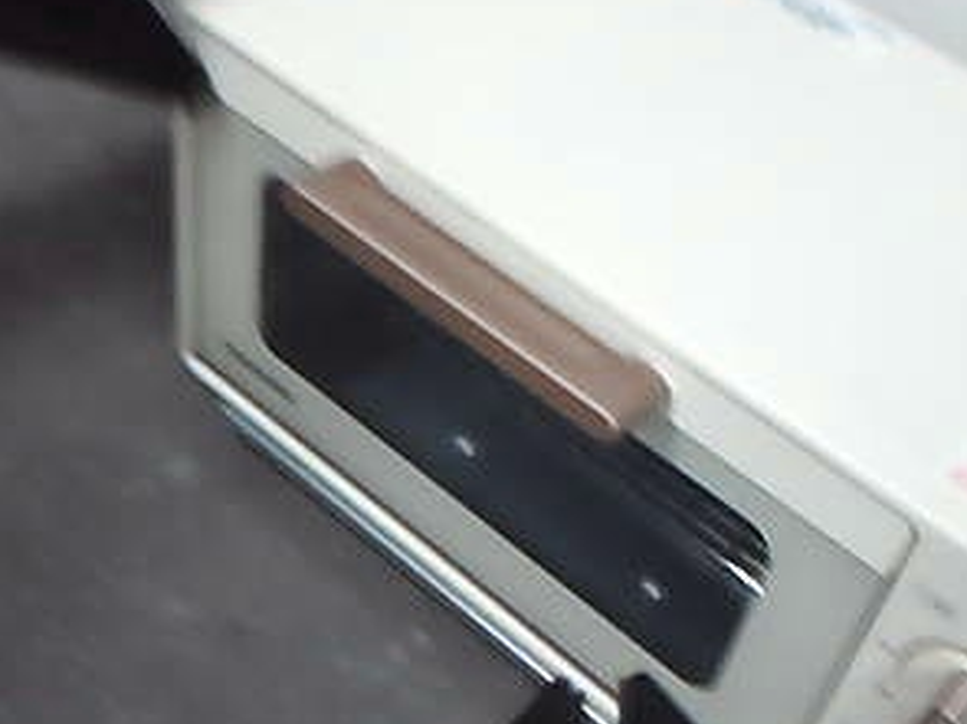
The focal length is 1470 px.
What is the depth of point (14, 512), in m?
0.569
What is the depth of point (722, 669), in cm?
47.4
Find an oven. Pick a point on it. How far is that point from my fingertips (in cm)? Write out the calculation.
Where the fingertips would meet: pixel (605, 723), depth ≈ 12.3 cm
Oven: pixel (827, 208), depth ≈ 46.3 cm
Forward = object depth − fingertip depth = 46.3 − 12.3 = 34.0 cm
Right of the fingertips ≈ 7.3 cm
Down from the fingertips ≈ -8.0 cm
Total distance = √(forward² + right² + down²) = √(34.0² + 7.3² + (-8.0)²) = 35.7 cm
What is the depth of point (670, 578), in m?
0.469
